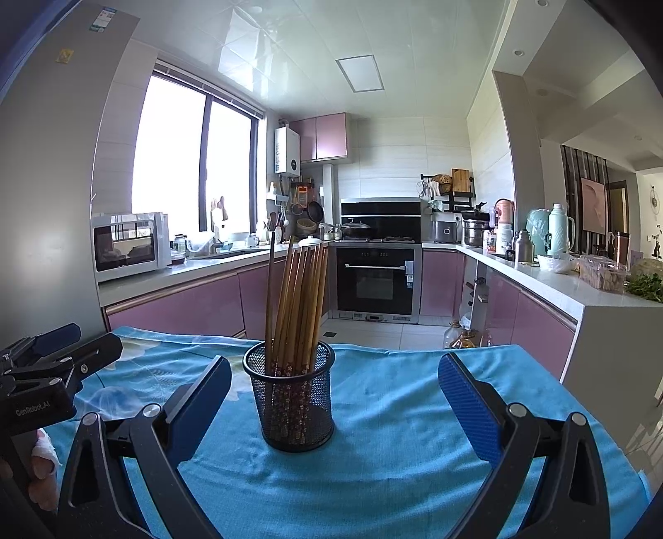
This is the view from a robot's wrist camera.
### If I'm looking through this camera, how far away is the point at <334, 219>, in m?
2.943 meters

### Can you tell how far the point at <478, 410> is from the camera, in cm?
7.3 centimeters

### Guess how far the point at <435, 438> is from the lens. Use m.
0.227 meters

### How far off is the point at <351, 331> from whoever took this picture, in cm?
237.5 centimeters

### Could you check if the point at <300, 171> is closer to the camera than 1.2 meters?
no

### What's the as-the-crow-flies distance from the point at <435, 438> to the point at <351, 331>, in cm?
216.2 centimeters

